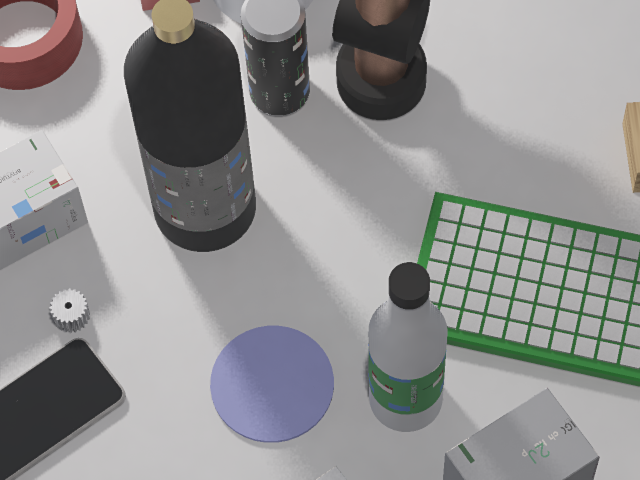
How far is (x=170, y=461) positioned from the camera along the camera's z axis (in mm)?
1709

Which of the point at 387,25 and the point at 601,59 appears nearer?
the point at 387,25

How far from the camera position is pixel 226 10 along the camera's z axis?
6.164 ft

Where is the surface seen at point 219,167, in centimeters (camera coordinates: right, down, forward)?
(-7.9, -5.7, 166.2)

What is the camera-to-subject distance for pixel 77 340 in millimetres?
1748

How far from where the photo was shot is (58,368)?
1737 mm

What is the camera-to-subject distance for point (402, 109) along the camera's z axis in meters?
1.825

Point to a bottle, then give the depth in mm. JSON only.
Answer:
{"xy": [191, 129], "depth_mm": 1593}

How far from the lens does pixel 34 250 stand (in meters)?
1.790

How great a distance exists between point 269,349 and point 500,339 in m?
0.190

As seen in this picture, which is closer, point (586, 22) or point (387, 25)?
point (387, 25)

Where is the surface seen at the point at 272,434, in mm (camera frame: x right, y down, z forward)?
(-38, 157, 1712)

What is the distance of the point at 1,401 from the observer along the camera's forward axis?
172.6 cm

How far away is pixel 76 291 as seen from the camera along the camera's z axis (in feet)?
5.826

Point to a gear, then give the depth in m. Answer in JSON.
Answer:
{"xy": [70, 310], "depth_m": 1.744}

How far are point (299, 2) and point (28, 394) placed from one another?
0.389 m

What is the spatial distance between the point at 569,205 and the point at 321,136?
0.727 feet

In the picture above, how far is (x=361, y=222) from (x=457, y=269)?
3.80 inches
